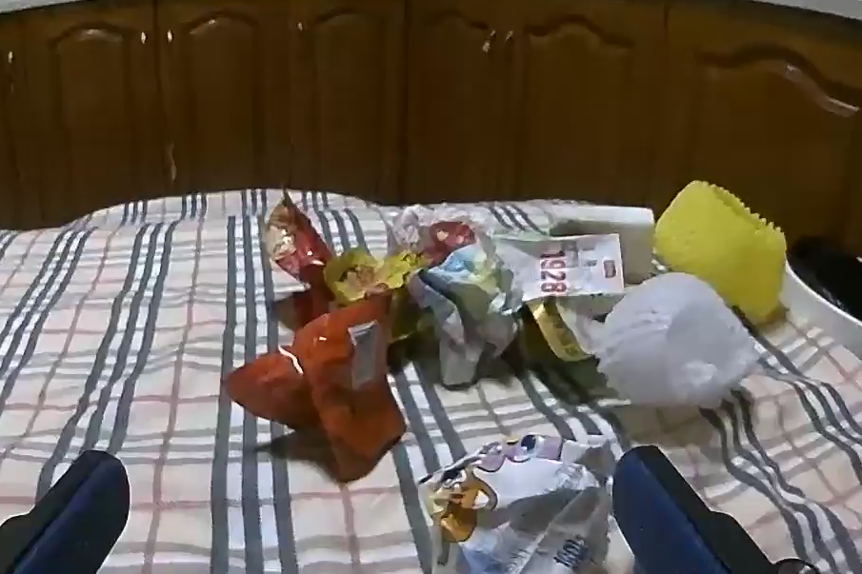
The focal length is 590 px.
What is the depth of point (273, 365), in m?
0.245
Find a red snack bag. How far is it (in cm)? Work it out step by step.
Location: (329, 382)
Endpoints: (299, 331), (380, 456)
Span in the image = √((380 - 299)² + (456 - 331)²) = 149 px
Physical span ≈ 6.5 cm
Depth = focal length · physical span / span in the image = 590 · 6.5 / 149 = 25.7 cm
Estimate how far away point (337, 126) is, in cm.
164.3
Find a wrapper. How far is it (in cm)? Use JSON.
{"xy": [519, 515], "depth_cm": 16.3}
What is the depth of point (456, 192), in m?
1.546
